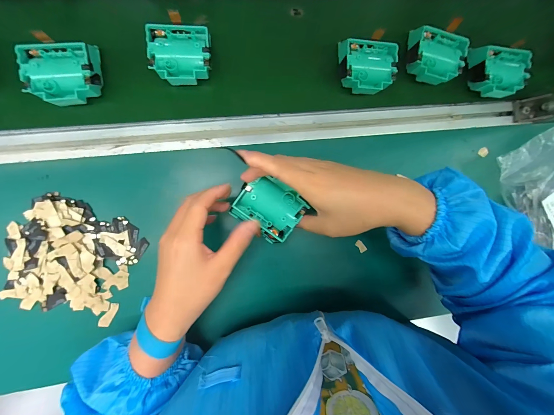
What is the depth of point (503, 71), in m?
0.360
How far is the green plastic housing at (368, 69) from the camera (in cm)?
36.6
